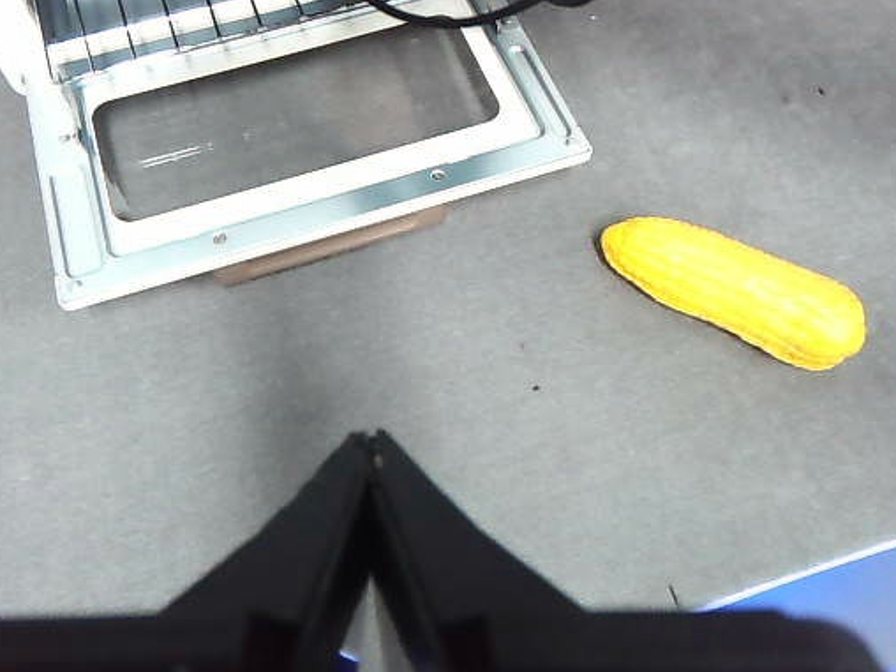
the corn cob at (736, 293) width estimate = 45mm
